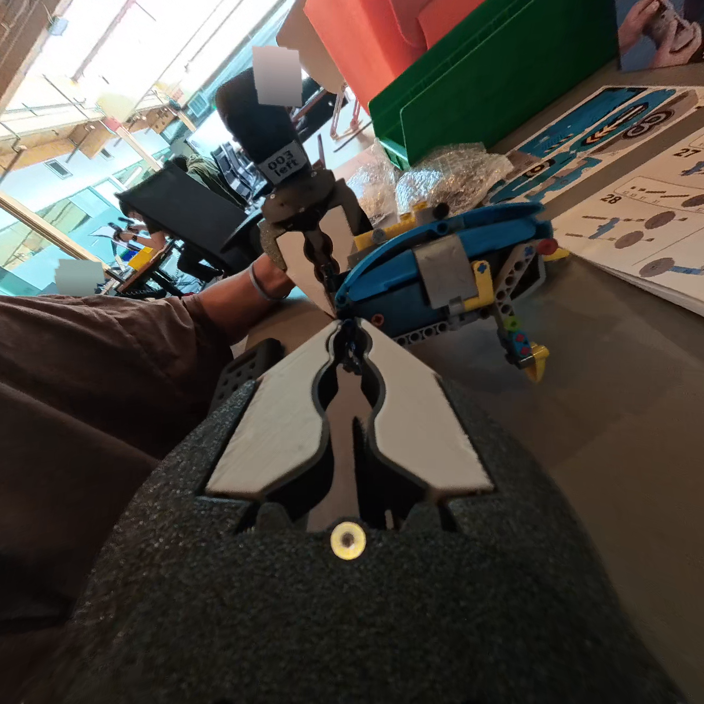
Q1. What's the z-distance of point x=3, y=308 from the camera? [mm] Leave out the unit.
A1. 303

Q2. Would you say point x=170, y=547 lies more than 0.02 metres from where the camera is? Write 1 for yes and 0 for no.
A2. 1

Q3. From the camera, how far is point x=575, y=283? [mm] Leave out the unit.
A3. 201

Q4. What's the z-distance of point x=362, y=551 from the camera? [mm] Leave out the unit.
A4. 51

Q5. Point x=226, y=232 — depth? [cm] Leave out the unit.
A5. 126.3

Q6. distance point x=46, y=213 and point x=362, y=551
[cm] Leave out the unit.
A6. 661.5

